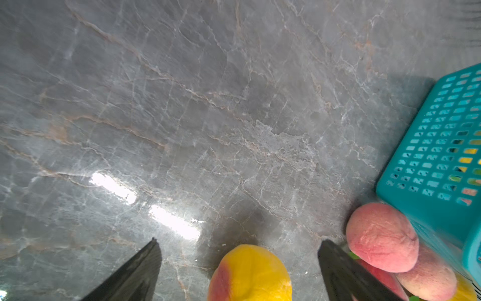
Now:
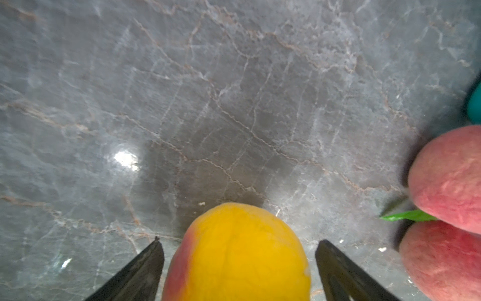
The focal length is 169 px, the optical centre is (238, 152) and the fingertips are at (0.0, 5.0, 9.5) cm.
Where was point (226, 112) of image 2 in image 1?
[246, 191]
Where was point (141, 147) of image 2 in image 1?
[197, 210]
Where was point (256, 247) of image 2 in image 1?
[264, 272]
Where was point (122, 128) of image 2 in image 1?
[190, 199]
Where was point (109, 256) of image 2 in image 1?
[159, 280]
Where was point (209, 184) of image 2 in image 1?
[230, 232]
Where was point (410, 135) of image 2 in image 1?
[346, 204]
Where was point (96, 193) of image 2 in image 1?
[165, 237]
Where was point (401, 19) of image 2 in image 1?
[338, 146]
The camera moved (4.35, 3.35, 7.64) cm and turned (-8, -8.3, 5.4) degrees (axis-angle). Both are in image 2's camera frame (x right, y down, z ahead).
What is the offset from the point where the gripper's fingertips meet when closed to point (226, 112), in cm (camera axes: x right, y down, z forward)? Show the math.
In image 1: (246, 191)
Lens distortion: small, but non-square pixels can throw off triangulation
Estimated depth ≈ 10.1 cm
Right of the camera ≈ -0.8 cm
Down from the camera ≈ -2.2 cm
From the fingertips = (right, down, depth) − fingertips = (-0.8, -2.2, 10.1) − (0.0, 5.0, 9.5) = (-0.8, -7.2, 0.6) cm
Between the fingers? no
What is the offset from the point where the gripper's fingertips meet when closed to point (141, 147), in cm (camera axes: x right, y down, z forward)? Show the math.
In image 1: (197, 210)
Lens distortion: small
Corrected for the turn = (197, 210) rotated by (8, 8.3, -5.4) degrees = (227, 186)
Shift in x = 227 − 141 = 86 px
Pixels from centre = 227 − 238 = -11 px
Depth = (focal length × move right − pixels from centre × move ahead) ÷ shift = (169 × 4.35 − (-11) × 7.64) ÷ 86 = (735.15 − (-84.04)) ÷ 86 = 819.19 ÷ 86 = 9.5 cm
Right of the camera = (x − centre x) × depth ÷ focal length = (141 − 238) × 9.5 ÷ 169 = -5.5 cm
Down from the camera = (y − centre y) × depth ÷ focal length = (147 − 152) × 9.5 ÷ 169 = -0.3 cm
From the fingertips = (right, down, depth) − fingertips = (-5.5, -0.3, 9.5) − (0.0, 5.0, 9.5) = (-5.5, -5.3, 0.0) cm
Between the fingers? no
